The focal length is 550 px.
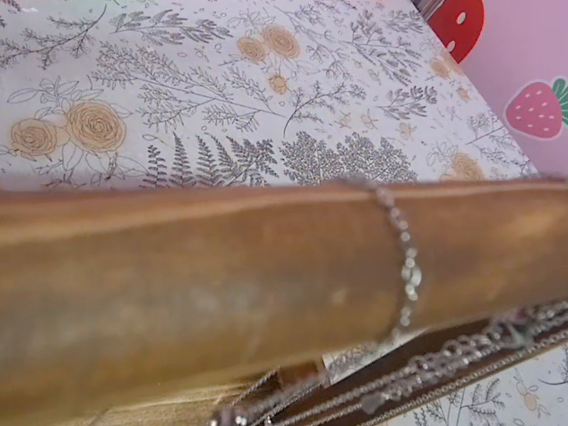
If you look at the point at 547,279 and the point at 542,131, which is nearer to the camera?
the point at 547,279

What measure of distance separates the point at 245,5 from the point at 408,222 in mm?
464

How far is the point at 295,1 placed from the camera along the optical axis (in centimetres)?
53.1

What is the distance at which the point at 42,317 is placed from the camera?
3.8 centimetres

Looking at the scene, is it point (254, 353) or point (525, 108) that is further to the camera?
point (525, 108)

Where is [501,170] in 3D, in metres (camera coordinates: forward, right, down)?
(0.570, 0.217, -0.043)

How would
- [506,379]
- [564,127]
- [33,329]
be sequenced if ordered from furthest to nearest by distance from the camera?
[564,127] → [506,379] → [33,329]

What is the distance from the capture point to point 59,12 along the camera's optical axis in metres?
0.376

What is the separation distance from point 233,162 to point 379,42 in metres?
0.264

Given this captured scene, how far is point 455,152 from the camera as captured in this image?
544 mm

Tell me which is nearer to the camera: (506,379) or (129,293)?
(129,293)

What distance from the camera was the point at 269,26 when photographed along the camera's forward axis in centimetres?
49.2

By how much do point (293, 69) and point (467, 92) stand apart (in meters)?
0.237

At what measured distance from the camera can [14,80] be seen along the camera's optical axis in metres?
0.332

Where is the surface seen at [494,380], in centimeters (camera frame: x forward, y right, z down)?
(42.3, 15.0, 11.0)

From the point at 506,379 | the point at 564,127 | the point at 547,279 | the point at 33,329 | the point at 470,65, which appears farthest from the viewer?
the point at 470,65

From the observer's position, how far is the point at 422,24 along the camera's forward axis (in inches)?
25.18

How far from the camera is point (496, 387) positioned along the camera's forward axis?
1.379 feet

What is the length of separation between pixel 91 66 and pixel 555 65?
509mm

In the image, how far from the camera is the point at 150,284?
0.043 m

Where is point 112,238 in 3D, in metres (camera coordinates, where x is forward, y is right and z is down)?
(0.042, -0.013, 0.002)

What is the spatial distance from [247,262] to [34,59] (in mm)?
355

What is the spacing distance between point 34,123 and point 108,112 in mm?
49
